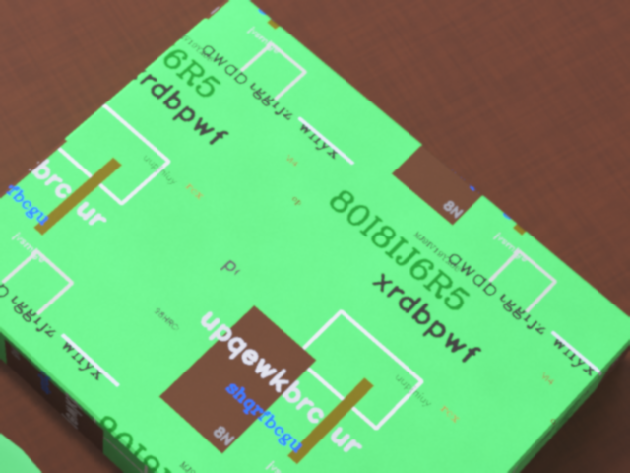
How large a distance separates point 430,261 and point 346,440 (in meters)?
0.06

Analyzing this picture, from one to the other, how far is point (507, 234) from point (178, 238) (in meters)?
0.09

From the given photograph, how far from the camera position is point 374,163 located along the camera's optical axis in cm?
55.5

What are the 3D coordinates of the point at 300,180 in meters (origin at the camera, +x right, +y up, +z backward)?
(-0.004, 0.016, -0.550)

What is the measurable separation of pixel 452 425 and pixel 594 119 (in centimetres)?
12.1

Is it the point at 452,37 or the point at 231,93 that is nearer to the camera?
the point at 231,93

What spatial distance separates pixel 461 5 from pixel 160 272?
0.14m

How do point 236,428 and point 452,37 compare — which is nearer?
point 236,428

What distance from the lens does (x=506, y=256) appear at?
54.6 centimetres

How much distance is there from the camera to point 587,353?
536 mm

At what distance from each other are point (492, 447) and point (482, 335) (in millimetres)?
32

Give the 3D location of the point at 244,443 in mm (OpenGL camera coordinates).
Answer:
(-18, -54, -514)

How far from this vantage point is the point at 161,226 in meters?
0.54

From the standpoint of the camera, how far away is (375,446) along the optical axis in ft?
1.70

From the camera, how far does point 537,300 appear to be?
542 millimetres

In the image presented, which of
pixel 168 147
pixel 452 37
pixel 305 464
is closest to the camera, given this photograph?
pixel 305 464

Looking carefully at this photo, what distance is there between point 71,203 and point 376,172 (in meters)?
0.09

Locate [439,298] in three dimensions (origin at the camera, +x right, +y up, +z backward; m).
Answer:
(0.034, -0.017, -0.539)

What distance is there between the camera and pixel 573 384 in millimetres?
532

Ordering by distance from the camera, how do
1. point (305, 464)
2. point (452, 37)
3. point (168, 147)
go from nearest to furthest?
1. point (305, 464)
2. point (168, 147)
3. point (452, 37)

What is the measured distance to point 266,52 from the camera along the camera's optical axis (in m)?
0.57

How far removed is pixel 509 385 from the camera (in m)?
0.53

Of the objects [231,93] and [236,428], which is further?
[231,93]
